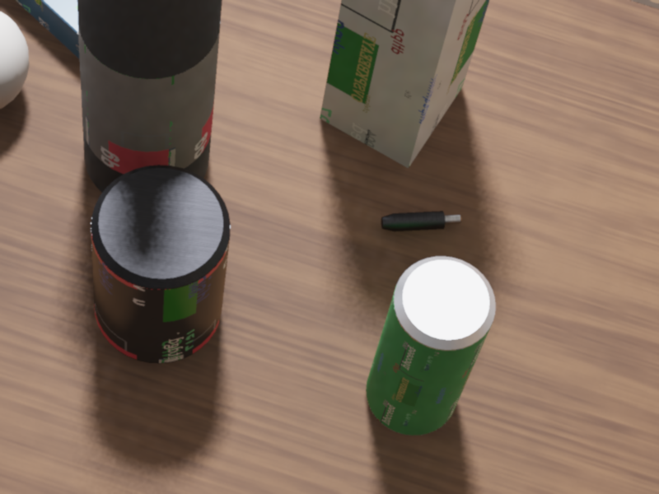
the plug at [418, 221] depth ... 1.108 metres.
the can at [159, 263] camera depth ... 0.969 metres.
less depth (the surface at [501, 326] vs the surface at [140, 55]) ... The surface at [140, 55].
